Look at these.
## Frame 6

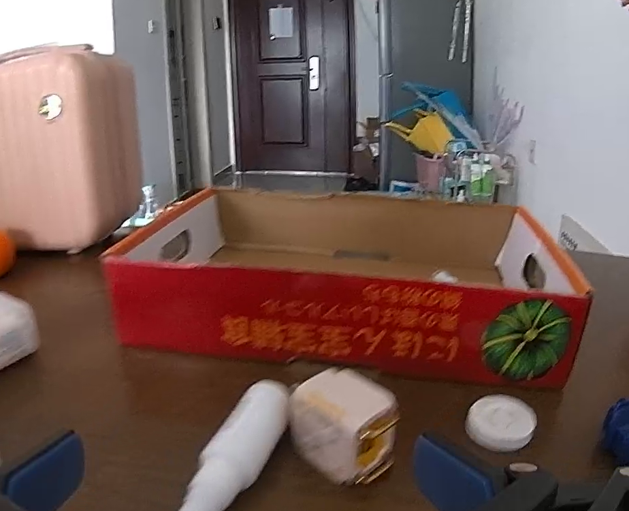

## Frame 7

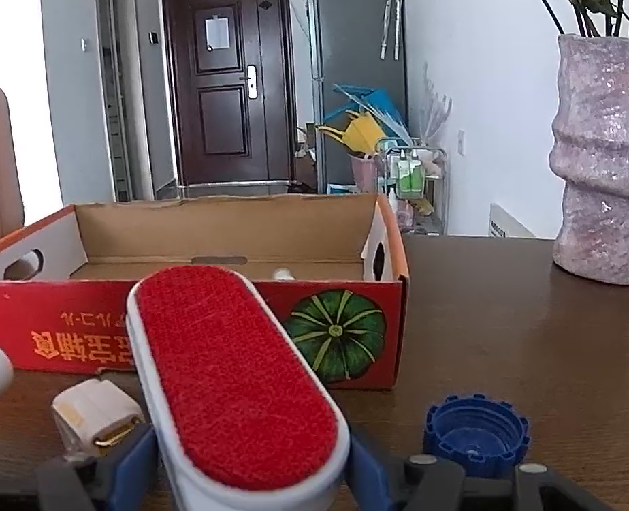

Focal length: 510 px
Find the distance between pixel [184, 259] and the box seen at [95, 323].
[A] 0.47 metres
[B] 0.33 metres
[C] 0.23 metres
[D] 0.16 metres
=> [C] 0.23 metres
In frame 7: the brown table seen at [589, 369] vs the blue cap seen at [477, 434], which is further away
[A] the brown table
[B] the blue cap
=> [A] the brown table
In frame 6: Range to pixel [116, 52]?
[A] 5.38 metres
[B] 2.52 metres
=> [B] 2.52 metres
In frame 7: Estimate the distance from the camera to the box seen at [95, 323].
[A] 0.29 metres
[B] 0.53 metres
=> [A] 0.29 metres
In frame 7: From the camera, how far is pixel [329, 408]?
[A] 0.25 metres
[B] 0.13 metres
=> [B] 0.13 metres
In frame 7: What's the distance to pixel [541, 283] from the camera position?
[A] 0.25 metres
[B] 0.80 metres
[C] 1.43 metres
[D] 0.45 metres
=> [D] 0.45 metres
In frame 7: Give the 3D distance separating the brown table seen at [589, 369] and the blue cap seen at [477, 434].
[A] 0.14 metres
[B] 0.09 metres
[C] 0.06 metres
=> [A] 0.14 metres
